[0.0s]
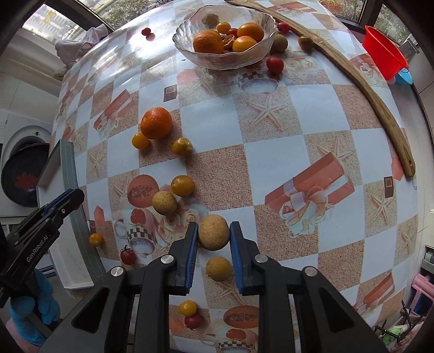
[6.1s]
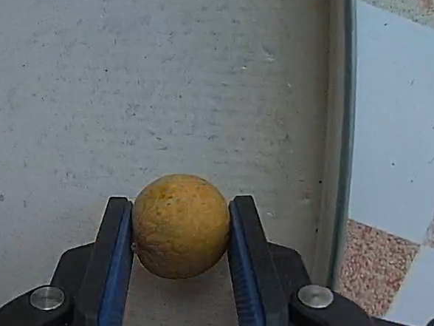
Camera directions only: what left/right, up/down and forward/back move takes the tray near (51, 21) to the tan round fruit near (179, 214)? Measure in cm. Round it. right by 4, down by 5, back by 4
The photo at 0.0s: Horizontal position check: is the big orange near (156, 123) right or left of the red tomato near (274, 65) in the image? left
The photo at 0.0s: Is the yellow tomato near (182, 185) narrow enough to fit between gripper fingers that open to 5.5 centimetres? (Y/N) Y
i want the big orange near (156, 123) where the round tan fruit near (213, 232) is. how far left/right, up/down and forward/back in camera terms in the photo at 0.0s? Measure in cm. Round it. right by 6, down by 10, back by 5
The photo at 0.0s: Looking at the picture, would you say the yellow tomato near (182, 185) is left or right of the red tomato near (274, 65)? left
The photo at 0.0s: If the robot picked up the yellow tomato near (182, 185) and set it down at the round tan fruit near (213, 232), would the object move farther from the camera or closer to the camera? closer
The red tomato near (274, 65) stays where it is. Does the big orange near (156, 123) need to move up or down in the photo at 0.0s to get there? up
